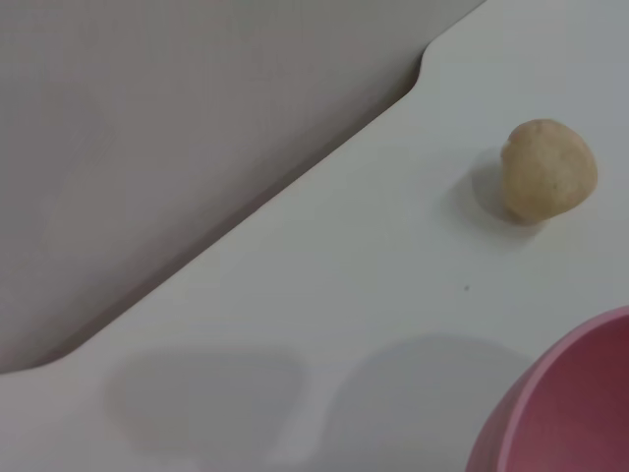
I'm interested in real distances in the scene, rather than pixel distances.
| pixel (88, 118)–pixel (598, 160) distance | 0.330 m |
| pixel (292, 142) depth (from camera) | 0.424 m |
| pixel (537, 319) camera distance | 0.353 m |
